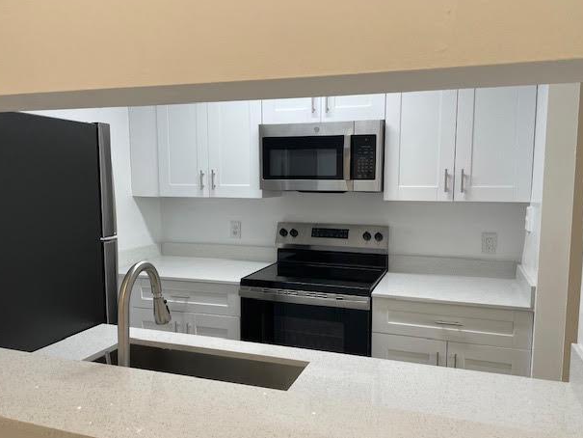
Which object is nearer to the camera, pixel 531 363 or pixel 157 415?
pixel 157 415

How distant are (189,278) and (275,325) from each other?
61 cm

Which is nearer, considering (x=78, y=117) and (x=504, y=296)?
(x=504, y=296)

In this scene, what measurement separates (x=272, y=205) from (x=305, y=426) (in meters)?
2.39

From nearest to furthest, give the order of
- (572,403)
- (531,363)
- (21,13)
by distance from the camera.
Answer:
1. (21,13)
2. (572,403)
3. (531,363)

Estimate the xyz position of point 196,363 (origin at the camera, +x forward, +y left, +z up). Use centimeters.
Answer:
(151, 33, -49)

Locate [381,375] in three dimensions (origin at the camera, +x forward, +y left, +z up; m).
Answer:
(1.18, -0.24, -0.42)

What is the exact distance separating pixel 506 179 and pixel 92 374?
2157mm

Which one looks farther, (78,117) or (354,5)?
(78,117)

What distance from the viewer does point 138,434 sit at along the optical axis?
784 mm

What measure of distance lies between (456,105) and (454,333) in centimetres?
121

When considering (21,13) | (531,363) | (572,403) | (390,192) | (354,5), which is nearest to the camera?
(354,5)

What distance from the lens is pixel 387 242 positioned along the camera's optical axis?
113 inches

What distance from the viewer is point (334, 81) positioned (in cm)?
66

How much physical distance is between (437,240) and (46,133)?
2.24m

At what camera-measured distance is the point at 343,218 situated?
3.01 metres

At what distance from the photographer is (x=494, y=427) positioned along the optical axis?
83cm

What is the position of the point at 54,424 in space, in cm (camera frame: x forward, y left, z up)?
(82, 44, -38)

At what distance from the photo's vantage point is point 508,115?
233cm

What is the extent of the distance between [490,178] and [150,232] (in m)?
2.38

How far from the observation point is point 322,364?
1270mm

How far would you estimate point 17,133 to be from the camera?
1.42m

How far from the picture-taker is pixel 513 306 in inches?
82.6
